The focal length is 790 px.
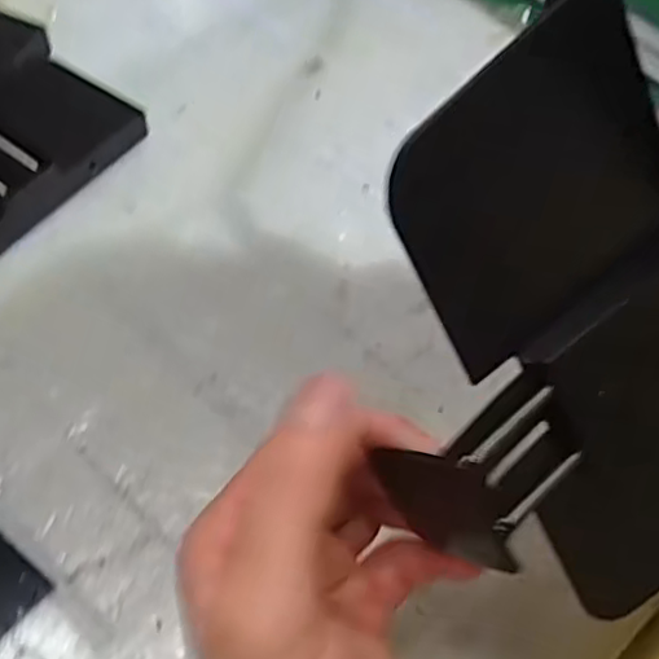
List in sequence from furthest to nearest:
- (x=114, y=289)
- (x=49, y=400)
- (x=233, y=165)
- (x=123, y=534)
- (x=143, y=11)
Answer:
1. (x=143, y=11)
2. (x=233, y=165)
3. (x=114, y=289)
4. (x=49, y=400)
5. (x=123, y=534)

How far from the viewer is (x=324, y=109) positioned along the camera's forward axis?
48.9 cm

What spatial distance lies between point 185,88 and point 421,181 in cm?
34.3

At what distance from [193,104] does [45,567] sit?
0.291m

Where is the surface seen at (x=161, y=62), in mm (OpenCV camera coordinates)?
(-104, -156, 502)

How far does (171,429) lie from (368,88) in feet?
0.821

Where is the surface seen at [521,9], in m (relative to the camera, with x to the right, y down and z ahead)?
(0.124, -0.207, 0.585)

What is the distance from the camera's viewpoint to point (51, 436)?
34.6 cm

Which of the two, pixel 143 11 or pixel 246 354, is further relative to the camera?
pixel 143 11

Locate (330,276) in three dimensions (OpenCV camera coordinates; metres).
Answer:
(-0.001, -0.025, 0.423)

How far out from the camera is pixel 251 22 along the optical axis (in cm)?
53.6

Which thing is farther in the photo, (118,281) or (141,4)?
(141,4)

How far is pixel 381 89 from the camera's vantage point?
19.66 inches

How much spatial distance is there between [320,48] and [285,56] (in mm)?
22

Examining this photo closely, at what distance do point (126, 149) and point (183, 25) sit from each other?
12.3 centimetres

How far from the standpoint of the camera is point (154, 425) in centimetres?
35.9

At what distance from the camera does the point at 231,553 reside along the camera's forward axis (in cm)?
15.8

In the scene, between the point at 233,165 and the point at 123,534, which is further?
the point at 233,165

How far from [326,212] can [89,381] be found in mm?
162

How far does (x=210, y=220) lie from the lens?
16.98 inches

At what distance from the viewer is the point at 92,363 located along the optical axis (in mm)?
371

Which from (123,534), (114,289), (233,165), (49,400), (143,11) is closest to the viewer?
(123,534)

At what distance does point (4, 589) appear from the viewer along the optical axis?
30.0 cm
